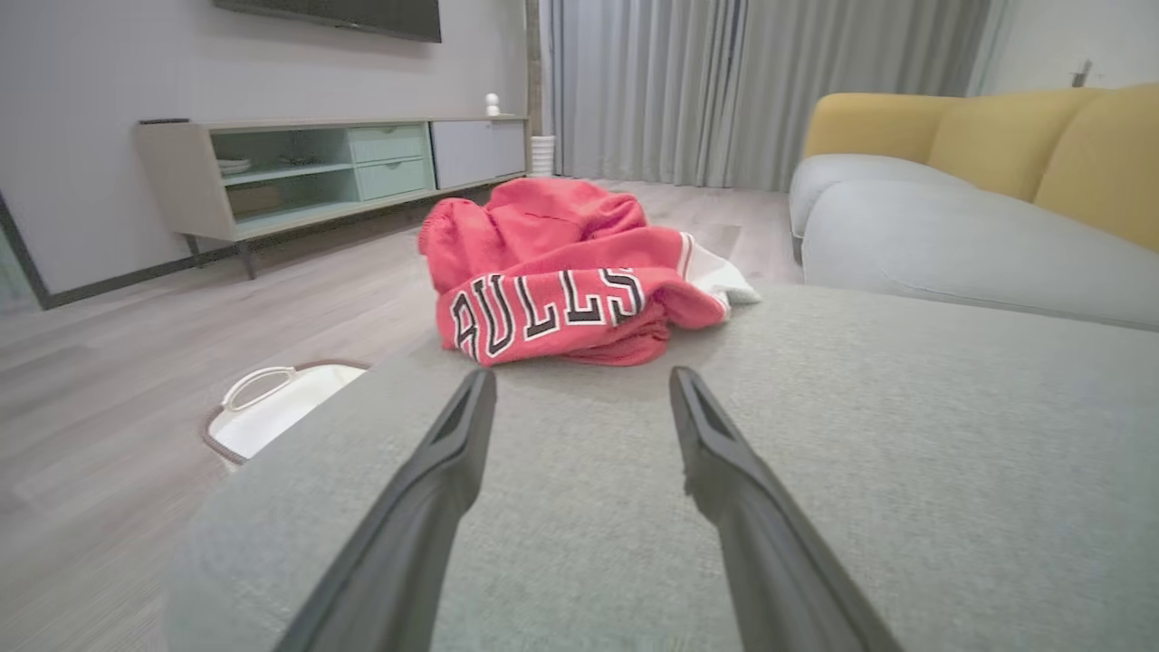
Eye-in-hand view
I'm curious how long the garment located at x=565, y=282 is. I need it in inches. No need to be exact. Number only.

10

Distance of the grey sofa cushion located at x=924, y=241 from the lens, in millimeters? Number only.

706

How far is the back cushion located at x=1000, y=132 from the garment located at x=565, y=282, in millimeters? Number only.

2087

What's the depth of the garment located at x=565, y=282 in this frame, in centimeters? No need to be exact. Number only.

30

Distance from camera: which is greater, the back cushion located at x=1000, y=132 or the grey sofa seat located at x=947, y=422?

back cushion

